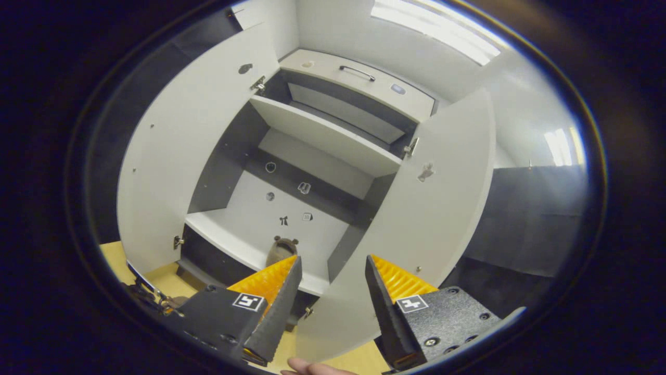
[INFO] far object the cabinet at 322,138 vs the point at 384,135: point at 384,135
[INFO] the point at 412,224/the point at 280,286 farther from lens: point at 412,224
[INFO] 3D distance between the cabinet at 322,138 and the point at 400,275 (cm): 47.4
